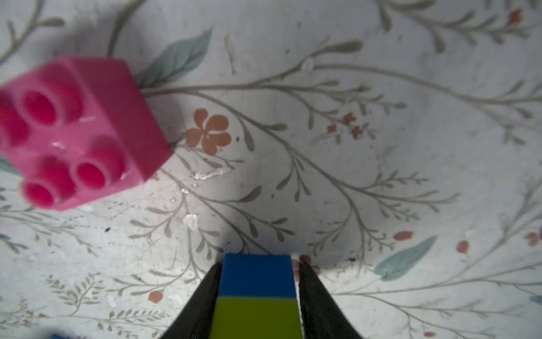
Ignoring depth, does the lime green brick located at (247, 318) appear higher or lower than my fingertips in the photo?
lower

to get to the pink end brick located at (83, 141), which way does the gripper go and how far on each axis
46 millimetres left, 72 millimetres up, 18 millimetres back

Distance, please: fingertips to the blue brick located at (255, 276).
15 millimetres

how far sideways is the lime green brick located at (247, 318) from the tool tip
6 millimetres left

